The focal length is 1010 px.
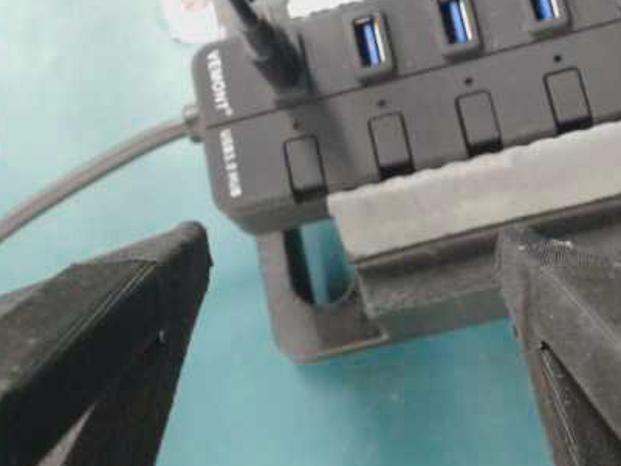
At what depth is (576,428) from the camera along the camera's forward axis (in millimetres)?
126

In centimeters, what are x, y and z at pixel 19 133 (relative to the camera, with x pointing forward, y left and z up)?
(32.0, 9.1, 3.1)

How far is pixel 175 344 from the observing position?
0.145 metres

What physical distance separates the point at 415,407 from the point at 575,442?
144 millimetres

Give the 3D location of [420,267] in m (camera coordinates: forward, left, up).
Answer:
(0.231, -0.025, -0.008)

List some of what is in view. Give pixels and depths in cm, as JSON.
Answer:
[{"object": "USB", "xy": [259, 47], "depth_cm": 21.8}]

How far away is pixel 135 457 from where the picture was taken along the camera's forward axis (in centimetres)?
13.5

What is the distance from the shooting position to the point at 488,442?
0.262 metres

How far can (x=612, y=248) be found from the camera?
0.731ft

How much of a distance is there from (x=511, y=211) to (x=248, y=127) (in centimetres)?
6.5

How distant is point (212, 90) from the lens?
243 mm

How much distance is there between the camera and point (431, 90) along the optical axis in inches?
9.08

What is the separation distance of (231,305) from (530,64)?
0.113 metres

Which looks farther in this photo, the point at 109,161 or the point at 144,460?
the point at 109,161

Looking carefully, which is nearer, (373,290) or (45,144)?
(373,290)

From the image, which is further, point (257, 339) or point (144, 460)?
point (257, 339)

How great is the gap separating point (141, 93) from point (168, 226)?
44 mm

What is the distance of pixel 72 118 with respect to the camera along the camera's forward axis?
317 mm
